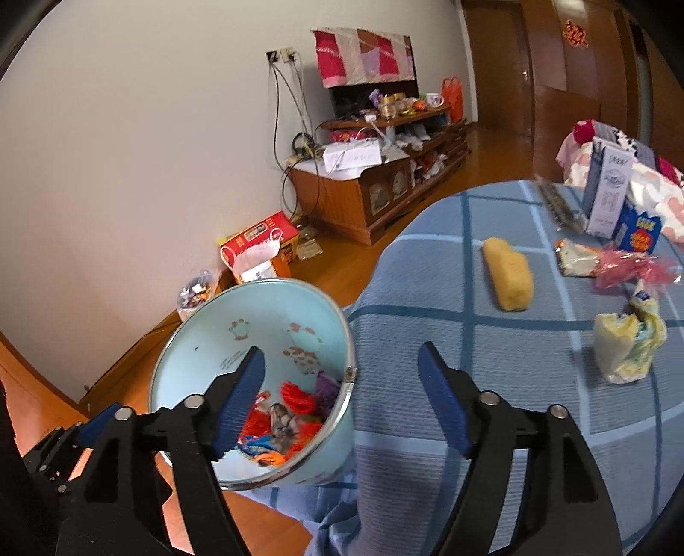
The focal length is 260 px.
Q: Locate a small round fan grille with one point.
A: not in frame
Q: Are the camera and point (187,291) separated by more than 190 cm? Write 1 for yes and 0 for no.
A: 0
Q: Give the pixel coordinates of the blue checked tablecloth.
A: (492,342)
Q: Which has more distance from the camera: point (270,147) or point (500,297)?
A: point (270,147)
